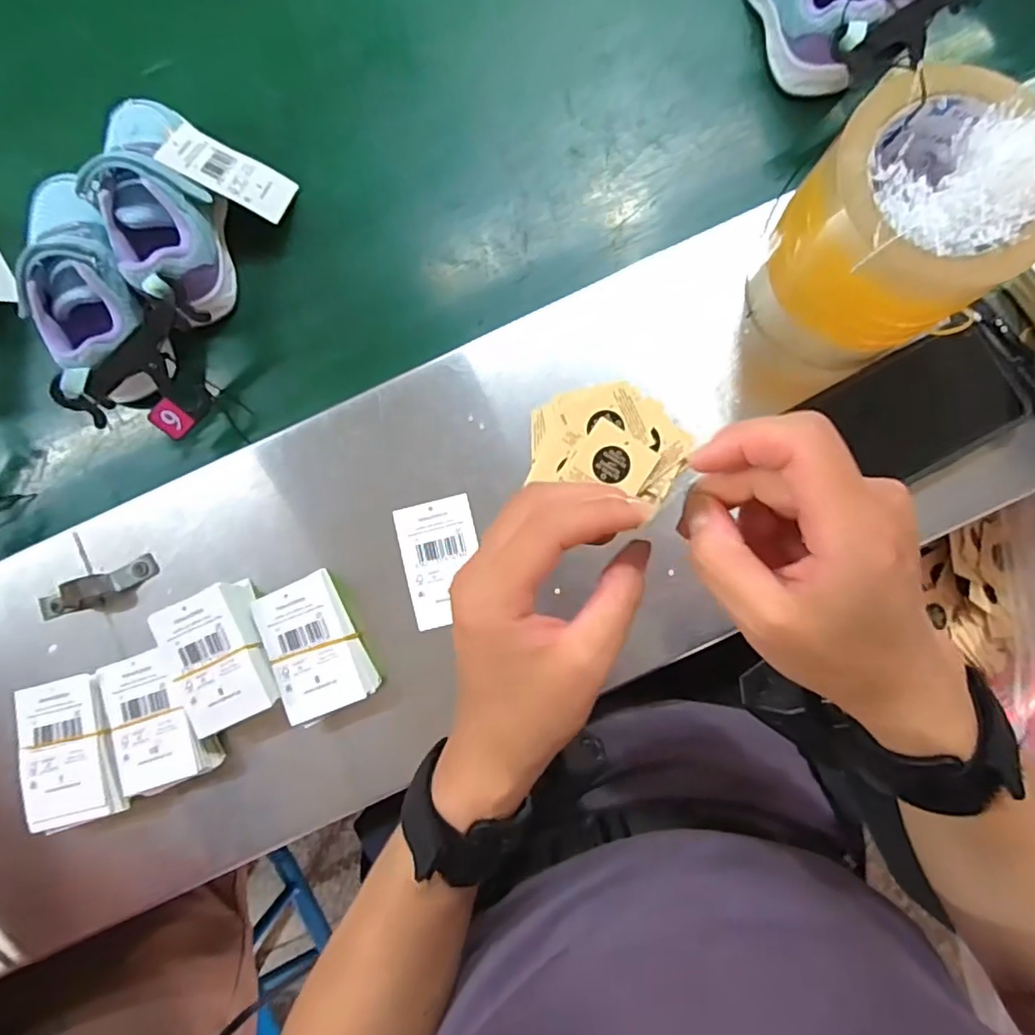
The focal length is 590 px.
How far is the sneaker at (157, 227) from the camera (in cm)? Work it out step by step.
Edges: (111, 112), (217, 322)
Physical size across the view ≈ 15.7 cm
Size in the image = √((217 − 111)² + (322 − 112)²) = 235 px
Depth = focal length × physical size / size in the image = 590 × 15.7 / 235 = 39.4 cm
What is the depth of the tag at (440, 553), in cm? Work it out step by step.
Edges: (422, 503), (451, 625)
Physical size across the view ≈ 7.9 cm
Size in the image = √((451 − 422)² + (625 − 503)²) = 125 px
Depth = focal length × physical size / size in the image = 590 × 7.9 / 125 = 37.3 cm
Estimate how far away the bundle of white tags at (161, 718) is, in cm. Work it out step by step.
Edges: (128, 658), (178, 784)
Physical size across the view ≈ 8.3 cm
Size in the image = √((178 − 128)² + (784 − 658)²) = 136 px
Depth = focal length × physical size / size in the image = 590 × 8.3 / 136 = 36.0 cm
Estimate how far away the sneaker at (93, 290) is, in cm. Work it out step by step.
Edges: (41, 183), (145, 400)
Physical size across the view ≈ 15.7 cm
Size in the image = √((145 − 41)² + (400 − 183)²) = 241 px
Depth = focal length × physical size / size in the image = 590 × 15.7 / 241 = 38.4 cm
